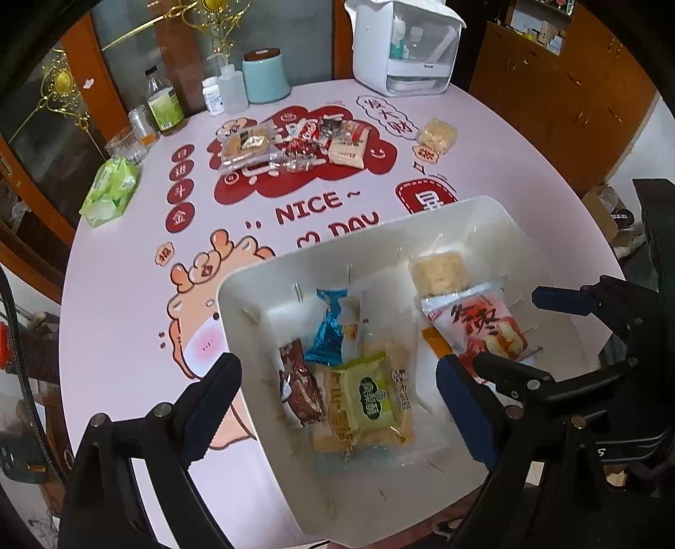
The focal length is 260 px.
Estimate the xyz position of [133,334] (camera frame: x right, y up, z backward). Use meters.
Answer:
(-0.274, -0.065, -0.268)

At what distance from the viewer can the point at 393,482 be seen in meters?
0.206

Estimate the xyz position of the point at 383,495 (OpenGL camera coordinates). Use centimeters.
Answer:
(4.9, -21.4, -19.8)

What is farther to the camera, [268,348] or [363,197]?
[363,197]

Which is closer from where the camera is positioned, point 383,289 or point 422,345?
point 422,345

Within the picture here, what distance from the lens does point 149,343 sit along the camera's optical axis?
26.4cm

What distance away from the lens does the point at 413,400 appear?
242 mm

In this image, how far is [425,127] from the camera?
41.4 cm

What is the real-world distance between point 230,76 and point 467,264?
0.610 metres

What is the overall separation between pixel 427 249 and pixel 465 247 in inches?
2.56

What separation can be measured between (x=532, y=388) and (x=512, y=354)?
108 millimetres

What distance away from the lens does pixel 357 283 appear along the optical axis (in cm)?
29.9

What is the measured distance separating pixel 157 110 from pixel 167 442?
2.195 ft

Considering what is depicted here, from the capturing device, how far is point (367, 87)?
0.549m

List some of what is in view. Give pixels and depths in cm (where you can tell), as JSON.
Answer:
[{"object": "teal canister", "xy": [266, 78], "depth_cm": 44.2}, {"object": "red-and-white date pack", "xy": [485, 330], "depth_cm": 19.6}, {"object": "glass", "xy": [125, 146]}, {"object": "blue pack", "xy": [338, 330], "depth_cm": 23.2}, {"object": "green tissue pack", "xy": [112, 190]}, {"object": "white dispenser box", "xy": [405, 47]}]

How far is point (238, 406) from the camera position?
0.790 feet

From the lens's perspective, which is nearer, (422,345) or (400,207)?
(422,345)

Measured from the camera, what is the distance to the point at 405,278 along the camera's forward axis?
0.994ft
